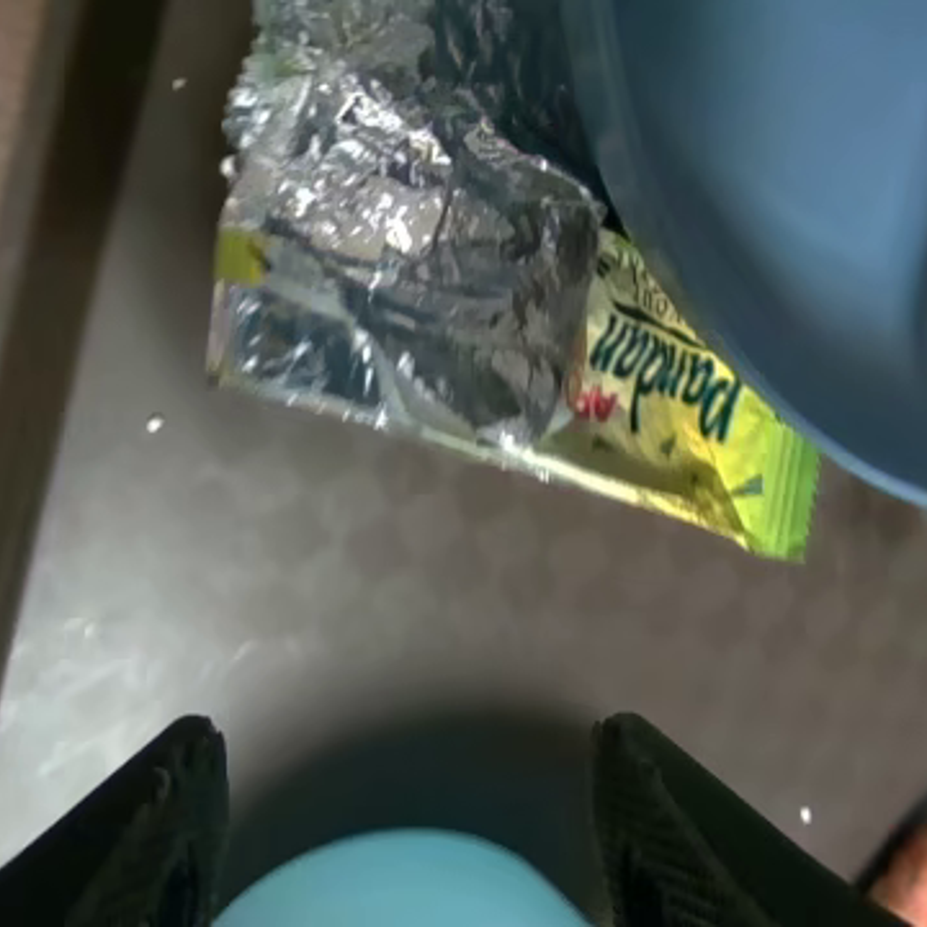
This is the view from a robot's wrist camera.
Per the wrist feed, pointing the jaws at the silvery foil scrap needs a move up.
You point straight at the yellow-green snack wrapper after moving fifty-six millimetres right and three millimetres up.
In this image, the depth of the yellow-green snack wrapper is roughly one hundred sixty-seven millimetres.
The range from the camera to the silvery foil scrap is one hundred thirty-four millimetres.
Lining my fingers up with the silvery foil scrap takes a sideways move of four millimetres right.
